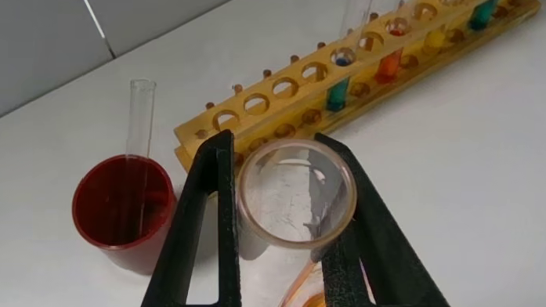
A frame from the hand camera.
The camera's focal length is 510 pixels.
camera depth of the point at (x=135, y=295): 435 mm
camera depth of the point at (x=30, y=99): 543 mm
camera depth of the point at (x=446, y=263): 435 mm
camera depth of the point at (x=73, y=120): 529 mm
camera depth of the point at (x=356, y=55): 439 mm
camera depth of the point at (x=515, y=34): 547 mm
